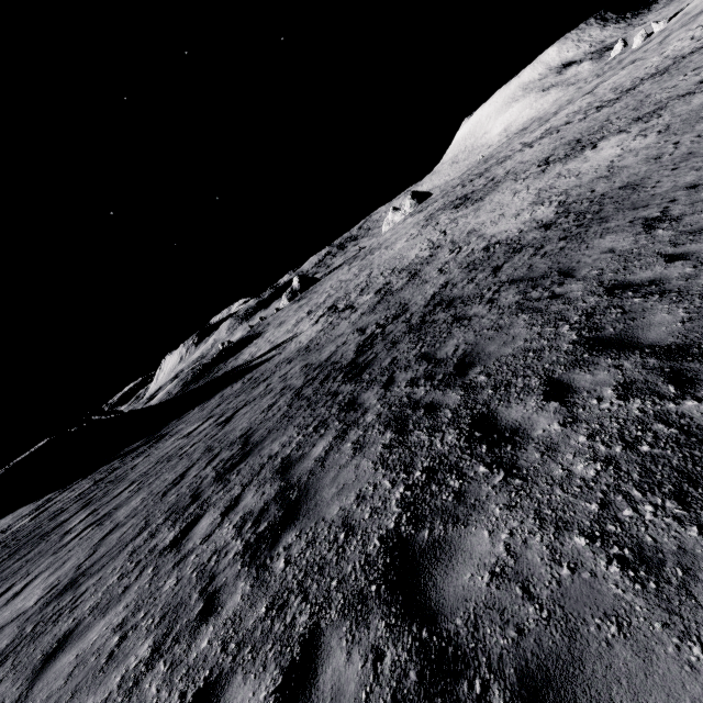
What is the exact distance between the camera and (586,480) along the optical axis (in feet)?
10.4

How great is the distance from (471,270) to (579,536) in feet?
45.3

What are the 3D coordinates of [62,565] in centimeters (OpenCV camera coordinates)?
(-715, 528, 868)

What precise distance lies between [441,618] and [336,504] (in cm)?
233

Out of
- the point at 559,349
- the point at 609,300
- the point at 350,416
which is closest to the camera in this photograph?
the point at 559,349

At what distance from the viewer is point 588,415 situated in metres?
3.89

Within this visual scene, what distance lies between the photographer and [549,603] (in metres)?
2.43

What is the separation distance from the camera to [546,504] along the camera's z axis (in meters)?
3.15

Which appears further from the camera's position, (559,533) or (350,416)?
(350,416)

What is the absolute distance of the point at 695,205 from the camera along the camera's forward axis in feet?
25.9

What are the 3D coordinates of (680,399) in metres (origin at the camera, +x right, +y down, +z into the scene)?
(3.21, 0.47, 3.43)

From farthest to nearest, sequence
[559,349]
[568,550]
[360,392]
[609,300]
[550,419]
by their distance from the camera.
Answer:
[360,392]
[609,300]
[559,349]
[550,419]
[568,550]

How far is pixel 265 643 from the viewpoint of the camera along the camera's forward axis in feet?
11.1

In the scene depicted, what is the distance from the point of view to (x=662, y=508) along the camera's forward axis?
8.56 ft

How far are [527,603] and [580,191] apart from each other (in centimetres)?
1873

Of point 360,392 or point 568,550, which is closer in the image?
point 568,550

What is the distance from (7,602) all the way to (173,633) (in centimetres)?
769

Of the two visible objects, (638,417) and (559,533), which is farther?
(638,417)

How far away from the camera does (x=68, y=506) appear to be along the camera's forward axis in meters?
15.3

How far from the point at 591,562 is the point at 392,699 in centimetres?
169

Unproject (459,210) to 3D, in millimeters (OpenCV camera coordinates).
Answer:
(11649, -15197, 37844)

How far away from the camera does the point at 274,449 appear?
8.26m

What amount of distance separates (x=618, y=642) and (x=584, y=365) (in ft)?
11.5
